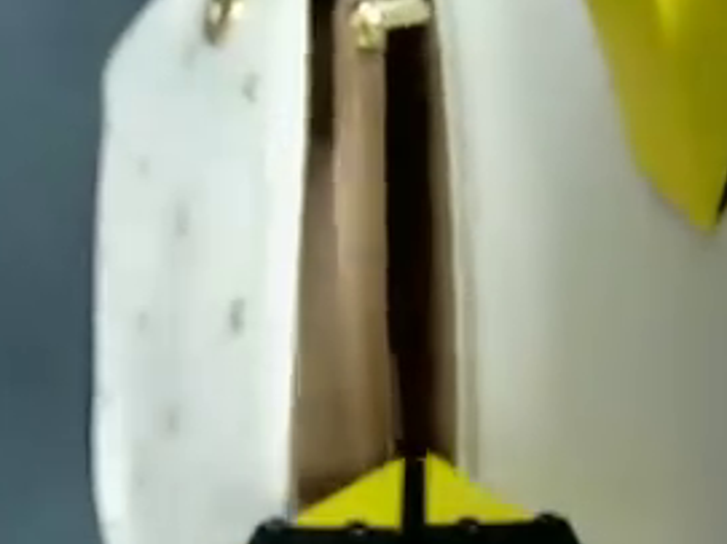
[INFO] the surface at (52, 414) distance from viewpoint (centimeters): 19.1
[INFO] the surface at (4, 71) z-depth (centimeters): 19.1
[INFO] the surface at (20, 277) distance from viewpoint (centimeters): 19.1
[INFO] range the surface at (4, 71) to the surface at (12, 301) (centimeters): 9.4
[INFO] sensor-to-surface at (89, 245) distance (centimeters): 20.7
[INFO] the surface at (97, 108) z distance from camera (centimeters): 21.2
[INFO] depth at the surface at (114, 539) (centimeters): 19.1
